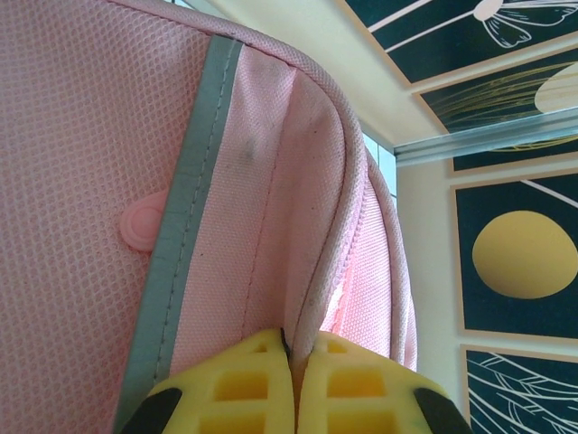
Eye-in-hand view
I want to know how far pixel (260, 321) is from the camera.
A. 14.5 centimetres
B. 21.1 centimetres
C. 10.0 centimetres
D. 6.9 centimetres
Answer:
C
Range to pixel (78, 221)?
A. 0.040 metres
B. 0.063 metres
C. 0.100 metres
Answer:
C
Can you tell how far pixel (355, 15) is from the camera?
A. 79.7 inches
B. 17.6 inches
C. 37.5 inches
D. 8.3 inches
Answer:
B
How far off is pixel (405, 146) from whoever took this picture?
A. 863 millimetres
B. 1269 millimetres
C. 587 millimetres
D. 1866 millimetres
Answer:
A
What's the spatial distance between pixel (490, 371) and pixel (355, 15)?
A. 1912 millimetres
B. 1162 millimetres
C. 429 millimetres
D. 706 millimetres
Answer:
D
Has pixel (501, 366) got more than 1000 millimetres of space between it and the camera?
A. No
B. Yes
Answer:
A
